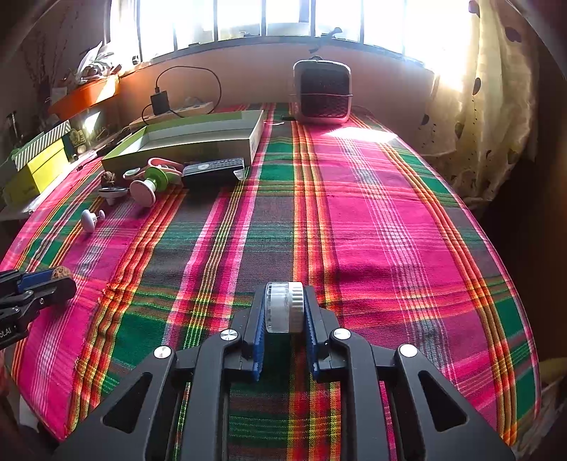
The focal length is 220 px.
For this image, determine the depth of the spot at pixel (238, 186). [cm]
around 21.7 cm
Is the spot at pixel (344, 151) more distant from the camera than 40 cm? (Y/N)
N
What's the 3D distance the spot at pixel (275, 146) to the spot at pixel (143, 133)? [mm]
around 271 mm
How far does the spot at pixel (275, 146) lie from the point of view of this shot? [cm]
around 29.3 cm
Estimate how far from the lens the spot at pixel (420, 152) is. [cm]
around 58.3 cm
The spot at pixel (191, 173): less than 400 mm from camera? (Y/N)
Y
